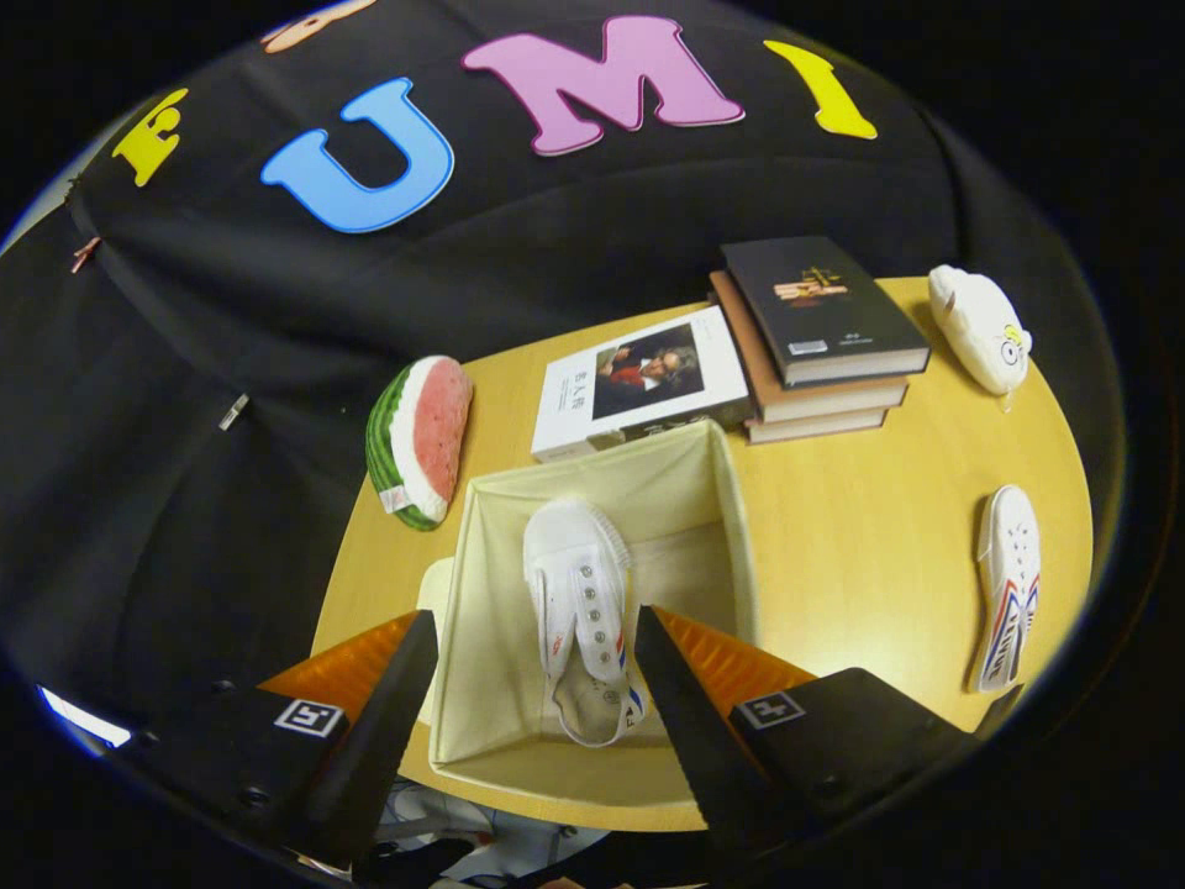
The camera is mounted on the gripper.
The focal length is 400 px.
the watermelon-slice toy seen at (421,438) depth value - 0.544 m
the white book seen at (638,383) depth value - 0.459 m
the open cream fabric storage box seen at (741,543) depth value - 0.208 m
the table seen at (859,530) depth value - 0.299 m
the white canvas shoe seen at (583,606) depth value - 0.291 m
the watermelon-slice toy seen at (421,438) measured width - 0.143 m
